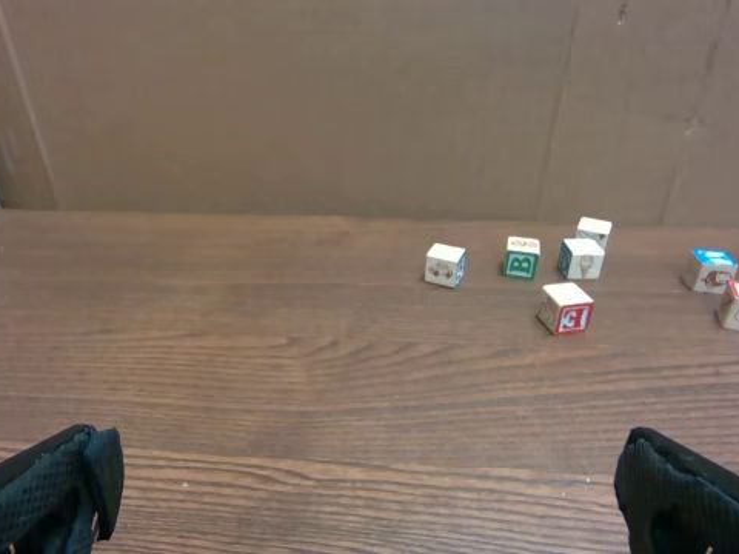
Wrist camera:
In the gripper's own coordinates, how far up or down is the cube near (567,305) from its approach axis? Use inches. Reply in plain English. In the gripper's frame, the vertical correction needed to align with the cube near (567,305) is 4.8 inches down.
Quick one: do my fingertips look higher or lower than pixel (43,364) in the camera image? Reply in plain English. The fingertips are lower in the camera image.
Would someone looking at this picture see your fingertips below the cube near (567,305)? Yes.
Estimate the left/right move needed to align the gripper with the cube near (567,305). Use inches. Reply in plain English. For the cube near (567,305): 6.7 inches to the right.
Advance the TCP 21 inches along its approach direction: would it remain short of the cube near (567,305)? no
